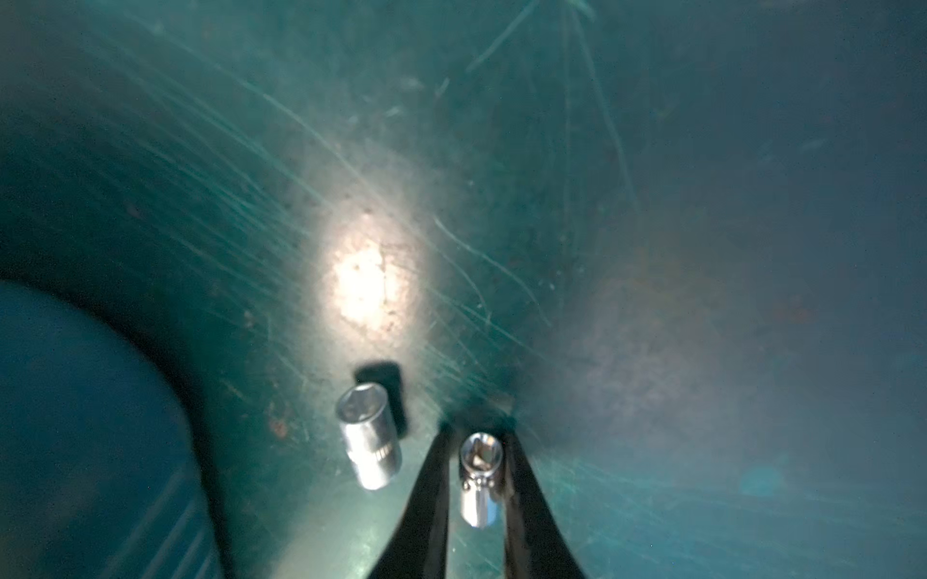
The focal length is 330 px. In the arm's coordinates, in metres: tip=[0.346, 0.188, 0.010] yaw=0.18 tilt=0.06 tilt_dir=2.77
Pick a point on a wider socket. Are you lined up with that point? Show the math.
Wider socket: pixel (368, 440)
Spot straight below the gripper: (463, 466)
Error right in the image ≈ -0.022 m
Error up in the image ≈ 0.021 m
Image right, in the arm's axes = (cos(yaw), sin(yaw)) = (cos(0.18), sin(0.18)) = (0.984, 0.179)
Image up, in the arm's axes = (-sin(yaw), cos(yaw)) = (-0.179, 0.984)
Move = error right * image right + error up * image up = -0.022 * (0.984, 0.179) + 0.021 * (-0.179, 0.984) = (-0.025, 0.017) m
New position = tip + move = (0.346, 0.188) + (-0.025, 0.017) = (0.321, 0.205) m
Length of the move = sqrt((-0.025)^2 + 0.017^2) = 0.030 m
Lined up (within 0.02 m)? 0.030 >= 0.02, so no
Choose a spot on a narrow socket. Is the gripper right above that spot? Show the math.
Narrow socket: pixel (479, 476)
Spot straight below the gripper: (463, 466)
Error right in the image ≈ 0.005 m
Error up in the image ≈ 0.008 m (measured in the arm's xy plane; from this camera angle, the point appears below the landing spot)
Image right, in the arm's axes = (cos(yaw), sin(yaw)) = (cos(0.18), sin(0.18)) = (0.984, 0.179)
Image up, in the arm's axes = (-sin(yaw), cos(yaw)) = (-0.179, 0.984)
Move = error right * image right + error up * image up = 0.005 * (0.984, 0.179) + 0.008 * (-0.179, 0.984) = (0.003, 0.009) m
New position = tip + move = (0.346, 0.188) + (0.003, 0.009) = (0.349, 0.197) m
Length of the move = sqrt(0.003^2 + 0.009^2) = 0.009 m
Lined up (within 0.02 m)? 0.009 < 0.02, so yes
